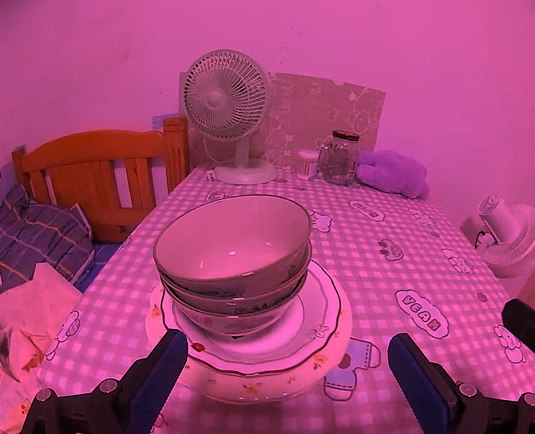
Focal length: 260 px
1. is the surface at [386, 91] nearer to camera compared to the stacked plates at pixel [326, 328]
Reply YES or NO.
NO
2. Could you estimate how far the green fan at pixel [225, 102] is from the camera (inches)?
approximately 19.7 inches
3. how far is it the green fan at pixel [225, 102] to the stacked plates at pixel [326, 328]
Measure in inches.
approximately 18.3 inches
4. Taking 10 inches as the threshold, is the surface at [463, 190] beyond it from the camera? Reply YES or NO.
YES
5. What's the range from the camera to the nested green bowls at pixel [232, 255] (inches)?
approximately 9.6 inches
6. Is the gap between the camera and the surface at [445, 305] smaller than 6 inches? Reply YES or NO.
NO
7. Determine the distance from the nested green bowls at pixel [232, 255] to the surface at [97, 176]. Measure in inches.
approximately 33.2 inches
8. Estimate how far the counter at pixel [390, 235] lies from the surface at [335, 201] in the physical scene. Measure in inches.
approximately 6.2 inches
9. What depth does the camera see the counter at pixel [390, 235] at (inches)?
approximately 18.4 inches
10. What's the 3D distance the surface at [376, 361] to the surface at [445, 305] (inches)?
approximately 6.6 inches
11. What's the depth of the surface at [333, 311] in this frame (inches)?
approximately 9.1 inches
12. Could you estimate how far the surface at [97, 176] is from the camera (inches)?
approximately 31.9 inches
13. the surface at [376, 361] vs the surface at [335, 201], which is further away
the surface at [335, 201]
